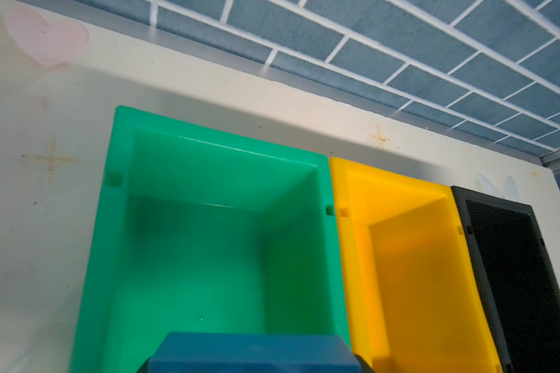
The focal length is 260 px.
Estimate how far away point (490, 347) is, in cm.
17.7
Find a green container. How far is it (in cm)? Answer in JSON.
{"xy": [218, 142], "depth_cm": 13.6}
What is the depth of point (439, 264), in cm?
20.5
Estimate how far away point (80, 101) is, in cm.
19.6
